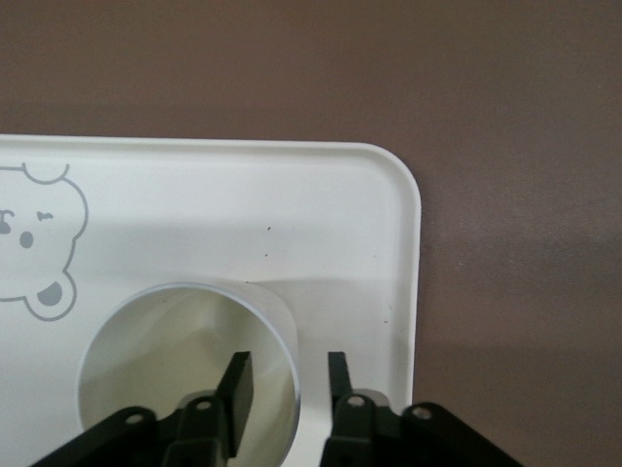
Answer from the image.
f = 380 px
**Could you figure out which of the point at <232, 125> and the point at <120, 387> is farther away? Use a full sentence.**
Between the point at <232, 125> and the point at <120, 387>, the object deeper in the scene is the point at <232, 125>.

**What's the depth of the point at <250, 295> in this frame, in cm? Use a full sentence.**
The camera sees the point at <250, 295> at a depth of 16.0cm.

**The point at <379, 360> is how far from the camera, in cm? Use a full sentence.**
The depth at the point at <379, 360> is 20.0cm.

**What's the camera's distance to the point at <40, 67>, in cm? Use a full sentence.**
The point at <40, 67> is at a depth of 21.8cm.

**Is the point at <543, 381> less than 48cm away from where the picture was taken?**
Yep.

